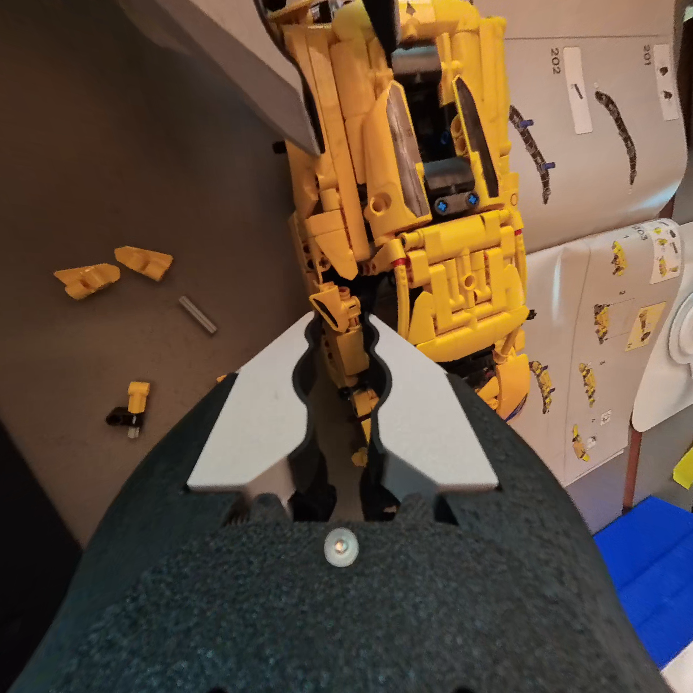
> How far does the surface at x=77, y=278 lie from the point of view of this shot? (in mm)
134 mm.
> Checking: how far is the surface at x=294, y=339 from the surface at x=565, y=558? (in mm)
93 mm.
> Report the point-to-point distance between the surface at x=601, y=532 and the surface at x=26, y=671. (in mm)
519 mm.
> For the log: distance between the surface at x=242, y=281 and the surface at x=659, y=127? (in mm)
326 mm.
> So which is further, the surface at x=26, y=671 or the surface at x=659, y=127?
The surface at x=659, y=127.
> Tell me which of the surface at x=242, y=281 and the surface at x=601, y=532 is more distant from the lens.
The surface at x=601, y=532.
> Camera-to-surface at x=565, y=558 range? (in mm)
51 mm.
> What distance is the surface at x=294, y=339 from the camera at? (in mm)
111 mm.
